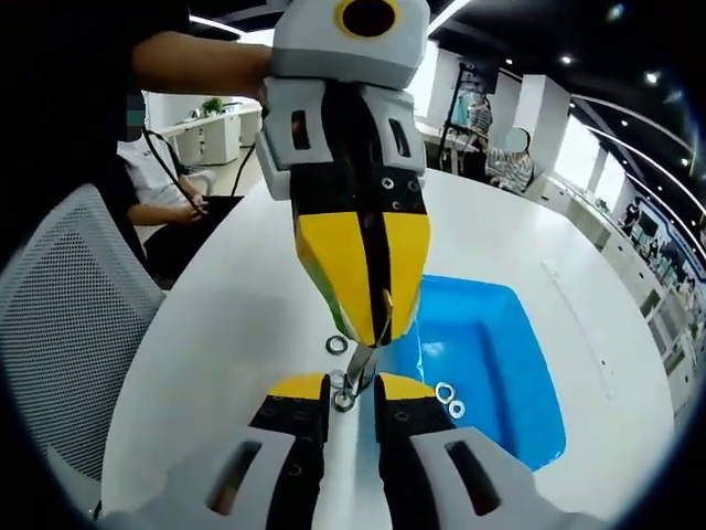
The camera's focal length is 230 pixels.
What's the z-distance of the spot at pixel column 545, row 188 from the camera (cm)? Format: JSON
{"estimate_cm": 262}
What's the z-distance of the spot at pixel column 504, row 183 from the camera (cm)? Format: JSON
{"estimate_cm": 167}
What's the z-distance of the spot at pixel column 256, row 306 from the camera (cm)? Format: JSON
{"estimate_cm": 21}
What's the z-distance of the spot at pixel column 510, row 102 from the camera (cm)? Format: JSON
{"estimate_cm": 258}
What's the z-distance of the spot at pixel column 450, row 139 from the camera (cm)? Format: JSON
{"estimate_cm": 172}
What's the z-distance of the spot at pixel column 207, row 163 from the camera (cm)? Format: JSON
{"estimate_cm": 278}
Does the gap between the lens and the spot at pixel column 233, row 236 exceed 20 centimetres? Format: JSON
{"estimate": true}
